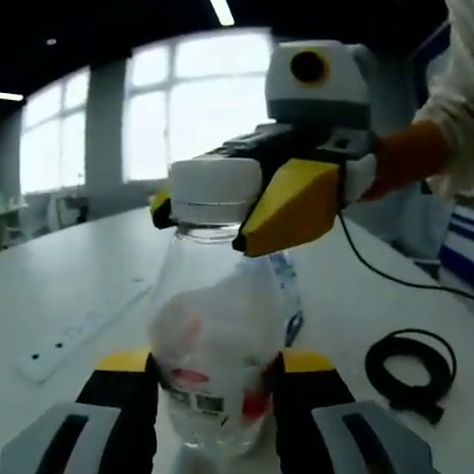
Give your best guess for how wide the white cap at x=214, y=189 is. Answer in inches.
0.8 inches
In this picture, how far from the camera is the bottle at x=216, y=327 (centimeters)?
7.8 centimeters
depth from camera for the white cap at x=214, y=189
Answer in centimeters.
6.9 centimeters
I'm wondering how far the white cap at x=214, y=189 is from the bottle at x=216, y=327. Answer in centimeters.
4.4 centimeters
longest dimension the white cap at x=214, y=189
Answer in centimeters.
2.8 centimeters
